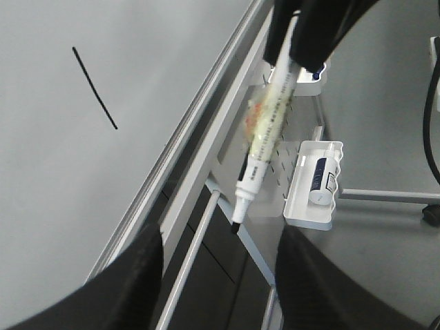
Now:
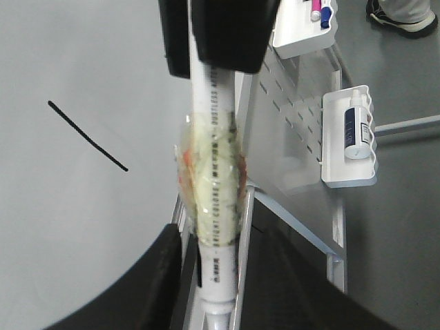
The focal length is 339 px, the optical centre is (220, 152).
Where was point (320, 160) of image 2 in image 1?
[285, 197]
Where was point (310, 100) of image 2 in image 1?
[289, 143]
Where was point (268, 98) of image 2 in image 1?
hidden
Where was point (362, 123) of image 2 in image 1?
[330, 173]
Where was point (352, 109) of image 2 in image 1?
[324, 159]
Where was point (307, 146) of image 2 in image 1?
[277, 180]
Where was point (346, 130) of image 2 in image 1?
[315, 175]
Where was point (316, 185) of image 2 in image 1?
[277, 219]
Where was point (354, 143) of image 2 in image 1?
[319, 188]
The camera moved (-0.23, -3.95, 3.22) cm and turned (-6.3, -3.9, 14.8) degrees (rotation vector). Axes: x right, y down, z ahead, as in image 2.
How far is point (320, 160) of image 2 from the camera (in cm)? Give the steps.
Match in image 1: (285, 197)
Lens distortion: small
With the camera's turn undone = (285, 197) rotated by (6.3, 3.9, -14.8) degrees = (313, 139)
Disparity in y = 139 - 160 = -21 px
Pixels from centre = 139 - 152 = -13 px
Depth = (focal length · move down - pixels from centre · move ahead) / disparity = (339 · (-3.95) - (-13) · 3.22) / (-21) = (-1339.05 - (-41.86)) / (-21) = -1297.19 / (-21) = 61.8 cm
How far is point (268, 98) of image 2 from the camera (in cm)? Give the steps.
Match in image 1: hidden, so can't triangulate
Depth by eye ≈ 46.0 cm
